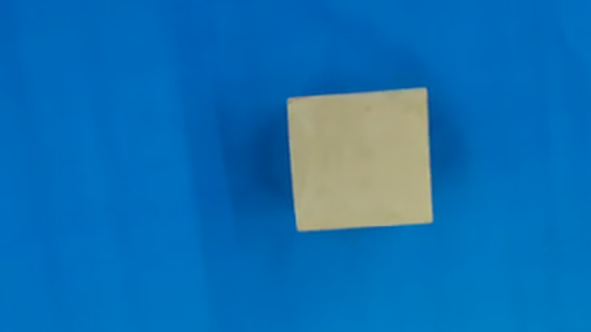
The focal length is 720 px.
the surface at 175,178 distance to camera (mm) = 377
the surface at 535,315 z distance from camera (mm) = 378
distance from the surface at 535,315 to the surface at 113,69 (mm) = 253
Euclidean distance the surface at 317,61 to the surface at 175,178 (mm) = 94
